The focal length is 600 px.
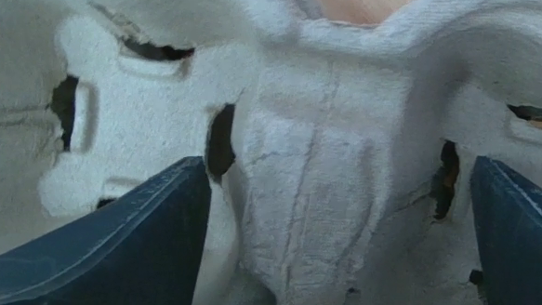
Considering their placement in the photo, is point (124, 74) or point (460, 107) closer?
point (460, 107)

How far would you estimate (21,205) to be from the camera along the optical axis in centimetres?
15.9

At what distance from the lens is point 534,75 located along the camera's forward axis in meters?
0.12

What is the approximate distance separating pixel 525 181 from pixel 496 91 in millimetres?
24

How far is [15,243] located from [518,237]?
4.73 inches

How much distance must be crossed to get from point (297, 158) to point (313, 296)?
0.03 metres

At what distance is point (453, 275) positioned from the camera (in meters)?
0.13

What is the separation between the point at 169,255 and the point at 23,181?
57mm

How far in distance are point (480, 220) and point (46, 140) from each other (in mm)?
110

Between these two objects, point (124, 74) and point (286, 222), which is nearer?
point (286, 222)

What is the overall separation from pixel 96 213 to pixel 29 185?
0.06m

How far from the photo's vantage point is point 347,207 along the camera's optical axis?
0.11 metres

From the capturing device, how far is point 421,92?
0.12 metres

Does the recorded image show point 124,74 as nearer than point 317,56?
No

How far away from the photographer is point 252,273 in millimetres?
116

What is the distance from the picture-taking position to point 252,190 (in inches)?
4.41

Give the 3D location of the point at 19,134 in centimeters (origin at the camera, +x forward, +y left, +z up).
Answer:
(15.6, 6.1, 0.5)

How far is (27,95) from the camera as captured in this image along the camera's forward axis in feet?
0.51

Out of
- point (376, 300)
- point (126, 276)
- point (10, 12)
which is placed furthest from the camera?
point (10, 12)

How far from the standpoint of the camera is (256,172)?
112 millimetres

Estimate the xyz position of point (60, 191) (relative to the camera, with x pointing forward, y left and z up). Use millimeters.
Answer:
(164, 54, -10)

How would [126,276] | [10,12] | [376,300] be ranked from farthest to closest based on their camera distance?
[10,12] → [376,300] → [126,276]

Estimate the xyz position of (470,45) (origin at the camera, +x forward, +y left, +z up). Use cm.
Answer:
(11.8, -4.1, 2.2)
